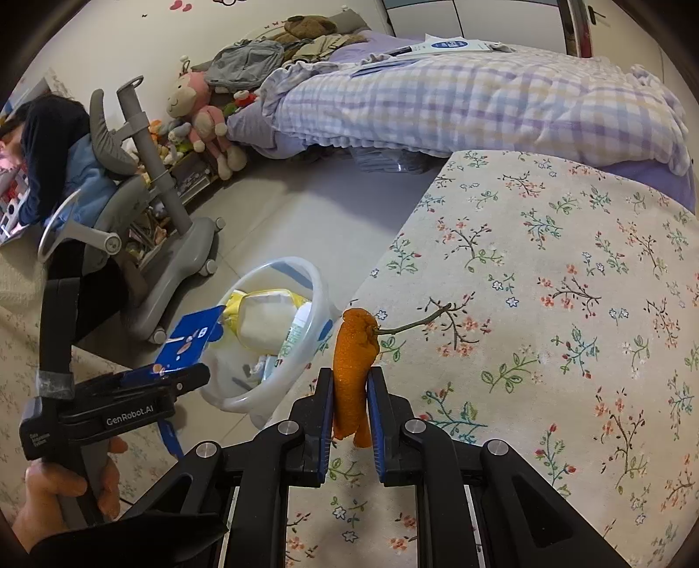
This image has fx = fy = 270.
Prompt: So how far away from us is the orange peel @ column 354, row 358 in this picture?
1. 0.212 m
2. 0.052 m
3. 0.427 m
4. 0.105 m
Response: 4.

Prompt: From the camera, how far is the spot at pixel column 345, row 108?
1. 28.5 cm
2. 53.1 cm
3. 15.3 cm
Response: 2.

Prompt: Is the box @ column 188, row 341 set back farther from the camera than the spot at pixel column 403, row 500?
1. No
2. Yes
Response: 2.

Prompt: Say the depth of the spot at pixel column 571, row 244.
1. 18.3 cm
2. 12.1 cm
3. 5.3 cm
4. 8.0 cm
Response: 1.

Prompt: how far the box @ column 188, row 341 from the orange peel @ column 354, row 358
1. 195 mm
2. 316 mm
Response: 1.

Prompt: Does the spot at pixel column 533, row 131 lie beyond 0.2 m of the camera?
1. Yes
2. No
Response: 1.

